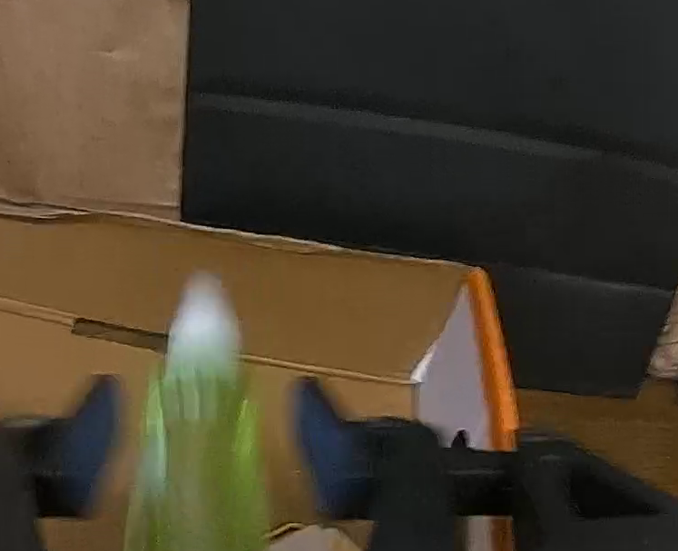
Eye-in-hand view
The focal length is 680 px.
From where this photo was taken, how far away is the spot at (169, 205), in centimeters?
36.1 cm

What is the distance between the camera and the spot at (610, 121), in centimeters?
28.6 cm

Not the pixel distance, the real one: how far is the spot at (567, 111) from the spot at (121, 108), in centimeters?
22.8 cm

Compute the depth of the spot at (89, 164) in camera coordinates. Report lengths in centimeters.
35.2 cm

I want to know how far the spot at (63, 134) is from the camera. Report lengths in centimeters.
34.6 cm

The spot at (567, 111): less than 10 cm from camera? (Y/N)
N

